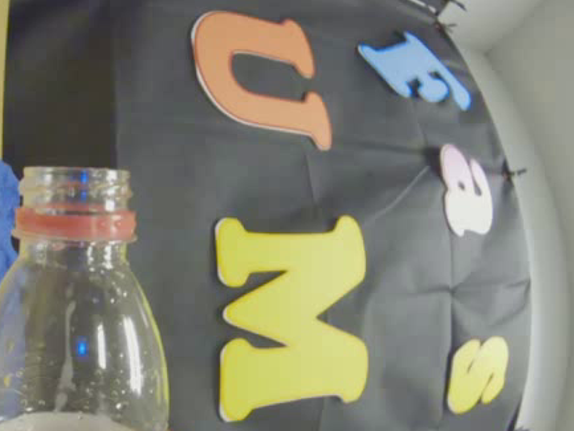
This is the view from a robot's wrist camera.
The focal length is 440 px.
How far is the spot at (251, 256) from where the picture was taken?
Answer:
28.6 in from the camera.
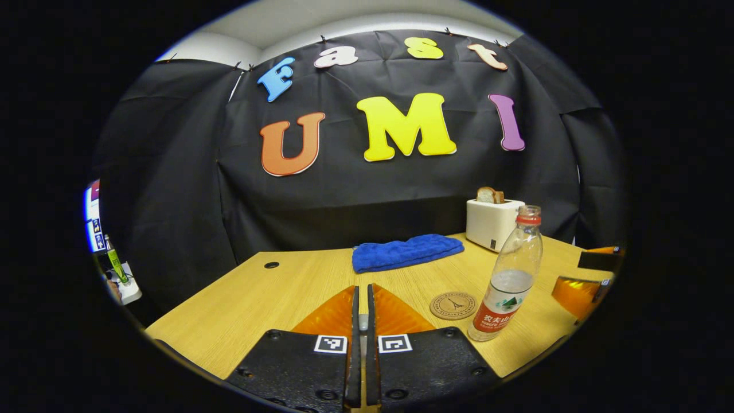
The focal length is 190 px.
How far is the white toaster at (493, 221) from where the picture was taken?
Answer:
16.6 in from the camera.
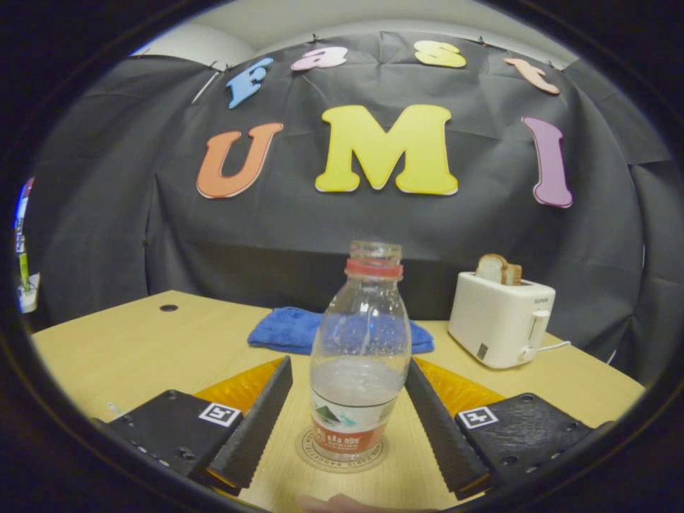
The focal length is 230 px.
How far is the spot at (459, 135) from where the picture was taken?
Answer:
18.3 in from the camera.
